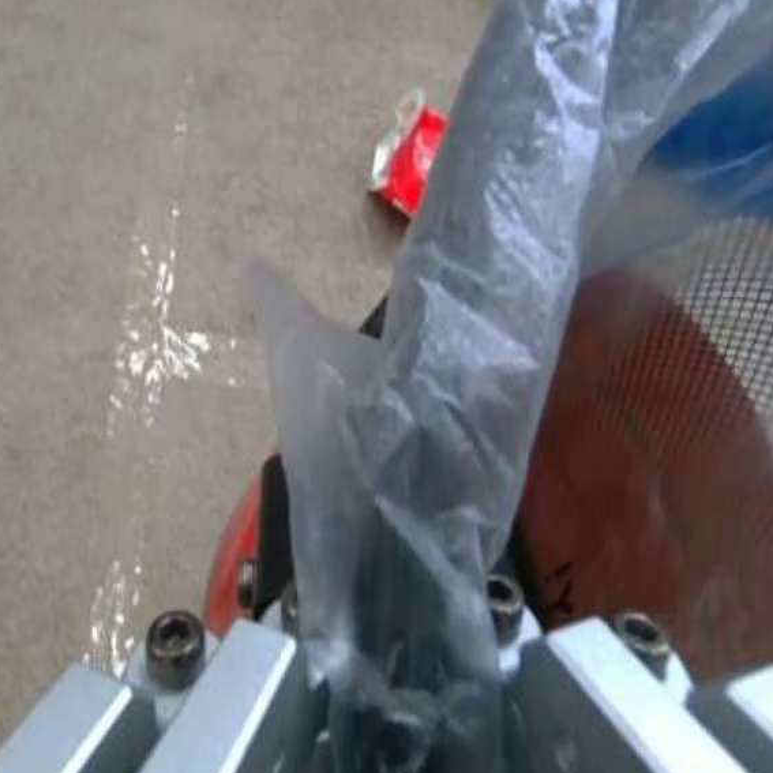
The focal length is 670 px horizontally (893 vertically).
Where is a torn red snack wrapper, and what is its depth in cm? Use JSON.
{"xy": [404, 153], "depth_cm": 68.3}
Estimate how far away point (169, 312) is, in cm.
61.2
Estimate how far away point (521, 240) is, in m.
0.102
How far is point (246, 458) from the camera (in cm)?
56.0
